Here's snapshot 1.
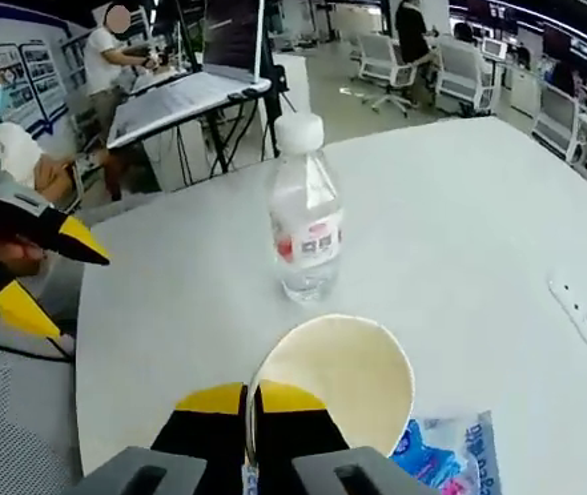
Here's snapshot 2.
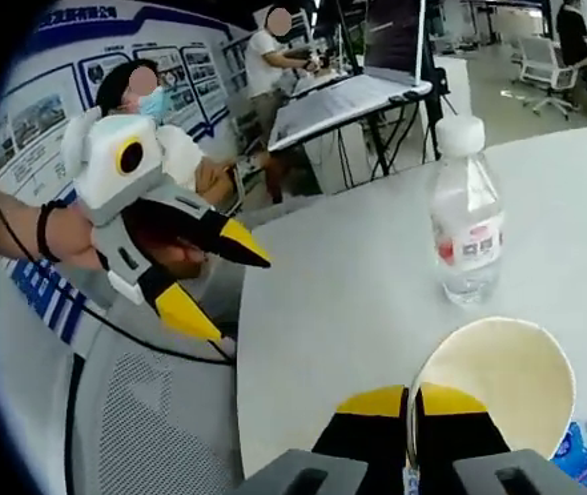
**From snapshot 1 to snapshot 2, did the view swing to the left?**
Yes

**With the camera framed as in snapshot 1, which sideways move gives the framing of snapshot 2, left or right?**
Left

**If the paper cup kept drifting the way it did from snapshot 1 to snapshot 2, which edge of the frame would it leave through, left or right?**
Right

